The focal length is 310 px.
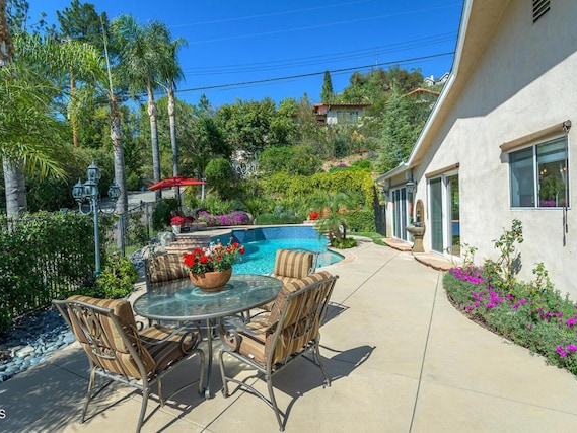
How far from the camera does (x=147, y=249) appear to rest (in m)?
10.6

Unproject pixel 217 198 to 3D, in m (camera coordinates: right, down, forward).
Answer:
(-4.81, -1.23, 21.04)

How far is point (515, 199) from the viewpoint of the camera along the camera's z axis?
553 centimetres

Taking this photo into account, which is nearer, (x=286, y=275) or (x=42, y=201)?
(x=286, y=275)

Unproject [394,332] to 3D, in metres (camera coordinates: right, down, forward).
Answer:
(1.46, 1.59, 4.28)

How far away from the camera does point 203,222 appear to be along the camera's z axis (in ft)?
55.7

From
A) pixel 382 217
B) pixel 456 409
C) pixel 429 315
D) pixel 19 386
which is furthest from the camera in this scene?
pixel 382 217

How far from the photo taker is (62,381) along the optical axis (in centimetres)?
329

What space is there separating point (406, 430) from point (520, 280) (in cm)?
425

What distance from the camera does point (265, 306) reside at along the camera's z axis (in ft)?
15.2

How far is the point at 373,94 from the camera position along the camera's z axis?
135ft

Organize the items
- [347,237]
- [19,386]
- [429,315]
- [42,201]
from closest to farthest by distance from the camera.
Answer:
[19,386]
[429,315]
[347,237]
[42,201]

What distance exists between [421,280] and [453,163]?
3185mm

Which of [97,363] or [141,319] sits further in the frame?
[141,319]

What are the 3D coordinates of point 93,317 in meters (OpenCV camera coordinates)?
(-1.49, 0.78, 2.38)

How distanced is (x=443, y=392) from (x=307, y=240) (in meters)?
14.1

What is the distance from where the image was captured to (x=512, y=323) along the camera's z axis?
3.92 meters

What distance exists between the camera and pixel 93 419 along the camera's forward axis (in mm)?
2667

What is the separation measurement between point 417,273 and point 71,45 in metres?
10.6

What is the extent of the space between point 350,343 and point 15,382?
3.75 m

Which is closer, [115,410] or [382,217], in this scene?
[115,410]

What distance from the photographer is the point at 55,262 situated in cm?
570

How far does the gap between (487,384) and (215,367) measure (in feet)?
9.08
